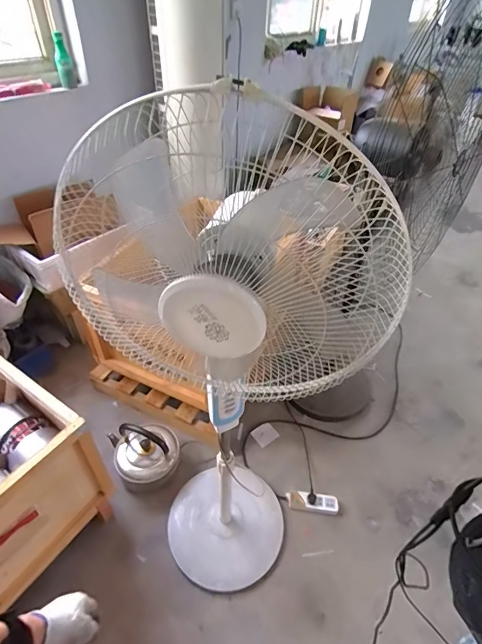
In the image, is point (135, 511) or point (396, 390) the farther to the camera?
point (396, 390)

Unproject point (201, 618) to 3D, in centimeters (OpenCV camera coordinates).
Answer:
(-12.0, 90.7, 113.0)

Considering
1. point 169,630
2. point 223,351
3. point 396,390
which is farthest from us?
point 396,390

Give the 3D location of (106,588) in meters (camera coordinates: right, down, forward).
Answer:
(-0.430, 0.849, 1.175)

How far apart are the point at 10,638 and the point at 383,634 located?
3.661 ft

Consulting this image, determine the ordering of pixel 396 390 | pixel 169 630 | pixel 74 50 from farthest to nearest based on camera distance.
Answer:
pixel 74 50 > pixel 396 390 > pixel 169 630

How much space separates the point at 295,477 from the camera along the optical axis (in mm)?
1481

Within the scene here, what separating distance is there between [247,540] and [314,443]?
509 millimetres

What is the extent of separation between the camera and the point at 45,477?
0.963m

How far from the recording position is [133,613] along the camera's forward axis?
113.2 centimetres

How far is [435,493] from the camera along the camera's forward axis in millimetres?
1479

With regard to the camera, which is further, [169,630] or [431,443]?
[431,443]

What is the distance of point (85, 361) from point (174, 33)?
1.889 metres

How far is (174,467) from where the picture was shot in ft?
4.544

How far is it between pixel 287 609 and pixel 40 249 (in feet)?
5.535

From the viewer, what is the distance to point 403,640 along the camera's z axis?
1.052 meters

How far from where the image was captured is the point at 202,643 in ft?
3.586

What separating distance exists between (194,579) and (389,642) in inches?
23.58

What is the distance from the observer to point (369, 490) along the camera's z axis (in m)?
1.479

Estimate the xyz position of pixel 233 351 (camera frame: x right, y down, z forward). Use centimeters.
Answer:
(-0.9, 3.6, 44.9)

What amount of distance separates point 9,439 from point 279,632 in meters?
0.993

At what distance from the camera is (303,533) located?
1.316 m
